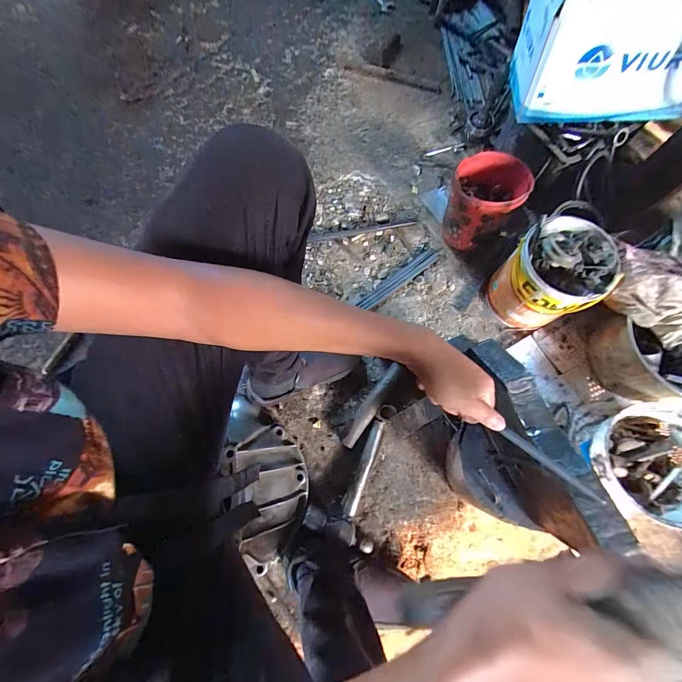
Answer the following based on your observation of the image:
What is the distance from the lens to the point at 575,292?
59.3cm

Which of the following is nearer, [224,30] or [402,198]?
[402,198]

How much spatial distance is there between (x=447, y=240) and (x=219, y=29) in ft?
3.38

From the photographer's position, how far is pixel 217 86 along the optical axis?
0.99 meters

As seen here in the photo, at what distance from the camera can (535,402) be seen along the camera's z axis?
382 mm

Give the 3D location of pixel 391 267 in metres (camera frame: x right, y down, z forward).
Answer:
(0.129, -0.188, 0.820)

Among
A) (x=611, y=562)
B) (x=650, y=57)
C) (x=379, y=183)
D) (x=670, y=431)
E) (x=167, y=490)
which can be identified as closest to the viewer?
(x=611, y=562)

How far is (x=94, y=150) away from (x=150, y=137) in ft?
0.53

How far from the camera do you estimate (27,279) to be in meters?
0.20

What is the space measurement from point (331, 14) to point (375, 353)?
1244 millimetres

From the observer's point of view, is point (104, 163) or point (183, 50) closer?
point (104, 163)

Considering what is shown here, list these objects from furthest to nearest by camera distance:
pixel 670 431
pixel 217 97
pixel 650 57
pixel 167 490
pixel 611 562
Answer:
1. pixel 217 97
2. pixel 670 431
3. pixel 650 57
4. pixel 167 490
5. pixel 611 562

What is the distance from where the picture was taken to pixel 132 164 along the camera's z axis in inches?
36.10

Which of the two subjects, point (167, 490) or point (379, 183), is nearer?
point (167, 490)

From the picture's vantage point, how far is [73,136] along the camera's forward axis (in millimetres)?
958

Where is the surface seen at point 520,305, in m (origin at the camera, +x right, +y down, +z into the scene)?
(0.382, -0.076, 0.687)

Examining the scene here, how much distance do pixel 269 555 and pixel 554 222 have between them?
84.5cm

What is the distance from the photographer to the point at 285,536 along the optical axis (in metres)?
0.61

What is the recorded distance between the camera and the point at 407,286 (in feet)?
2.61

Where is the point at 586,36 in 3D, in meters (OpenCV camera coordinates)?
(0.432, -0.536, 0.567)

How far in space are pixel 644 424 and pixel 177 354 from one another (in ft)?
2.93

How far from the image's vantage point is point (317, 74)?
995 millimetres

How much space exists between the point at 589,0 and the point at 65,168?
1379 mm
